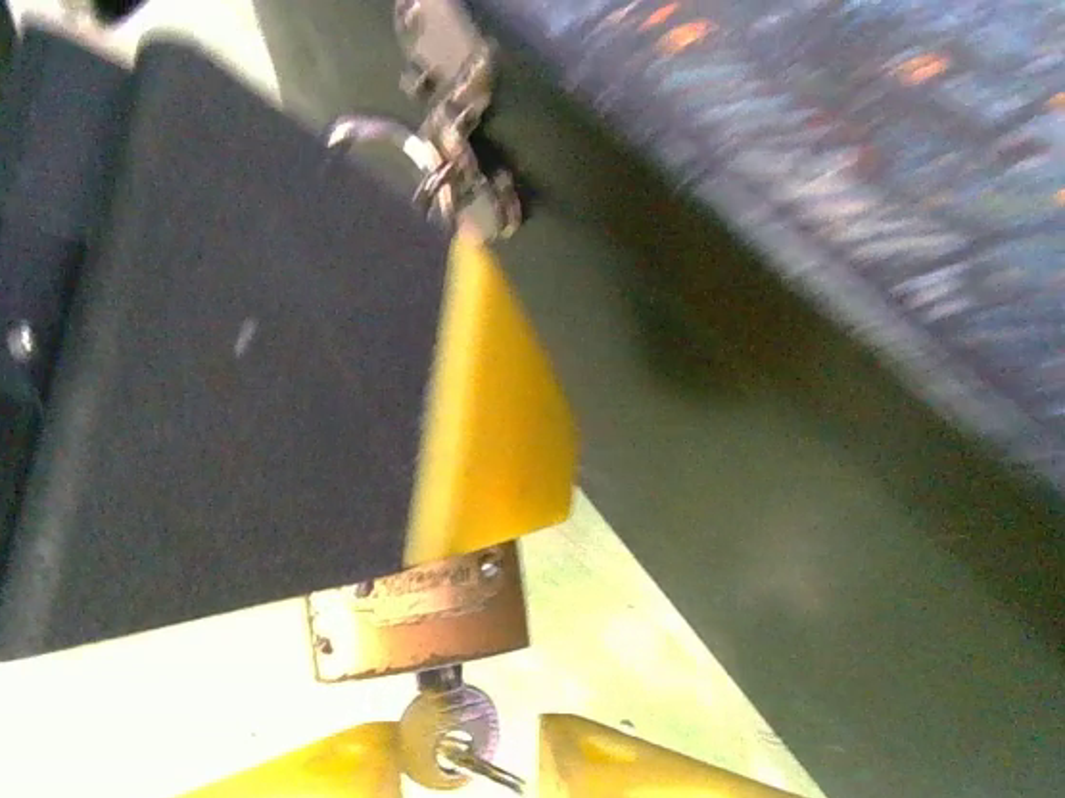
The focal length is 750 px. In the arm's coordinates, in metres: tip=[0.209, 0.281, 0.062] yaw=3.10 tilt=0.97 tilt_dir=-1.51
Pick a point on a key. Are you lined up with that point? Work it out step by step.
Key: at (448, 726)
Spot straight below the gripper: (475, 759)
Error right in the picture ≈ -0.003 m
Error up in the picture ≈ 0.004 m
Picture right, in the arm's axes = (cos(yaw), sin(yaw)) = (cos(3.10), sin(3.10)) = (-0.999, 0.042)
Picture up, in the arm's axes = (-sin(yaw), cos(yaw)) = (-0.042, -0.999)
Move = error right × picture right + error up × picture up = -0.003 × (-0.999, 0.042) + 0.004 × (-0.042, -0.999) = (0.003, -0.004) m
Goal = tip + move = (0.209, 0.281) + (0.003, -0.004) = (0.212, 0.277) m
Length of the move = √(0.003² + (-0.004)²) = 0.005 m
Lined up (within 0.02 m)? 0.005 < 0.02, so yes
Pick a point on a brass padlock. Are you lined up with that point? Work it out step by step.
Brass padlock: at (417, 610)
Spot straight below the gripper: (475, 759)
Error right in the picture ≈ -0.005 m
Error up in the picture ≈ 0.015 m
Picture right, in the arm's axes = (cos(yaw), sin(yaw)) = (cos(3.10), sin(3.10)) = (-0.999, 0.042)
Picture up, in the arm's axes = (-sin(yaw), cos(yaw)) = (-0.042, -0.999)
Move = error right × picture right + error up × picture up = -0.005 × (-0.999, 0.042) + 0.015 × (-0.042, -0.999) = (0.004, -0.015) m
Goal = tip + move = (0.209, 0.281) + (0.004, -0.015) = (0.213, 0.266) m
Length of the move = √(0.004² + (-0.015)²) = 0.016 m
Lined up (within 0.02 m)? 0.016 < 0.02, so yes
